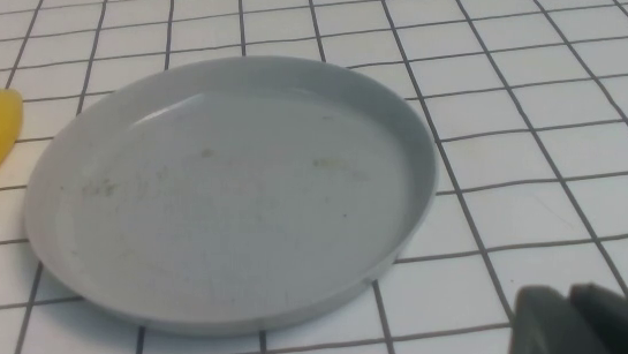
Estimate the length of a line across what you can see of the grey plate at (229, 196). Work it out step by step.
Real span ≈ 18.4 cm
Opposite edges: (27, 196), (432, 196)
Apparent span = 432 − 27 = 405 px
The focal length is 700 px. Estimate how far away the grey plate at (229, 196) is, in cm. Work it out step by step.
Distance = focal length × real span ÷ apparent span = 700 × 18.4 ÷ 405 = 31.8 cm
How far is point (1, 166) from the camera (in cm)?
37.3
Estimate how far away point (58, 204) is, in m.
0.333
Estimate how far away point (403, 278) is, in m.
0.295
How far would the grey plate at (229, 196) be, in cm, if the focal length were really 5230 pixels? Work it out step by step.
Distance = focal length × real span ÷ apparent span = 5230 × 18.4 ÷ 405 = 237.6 cm
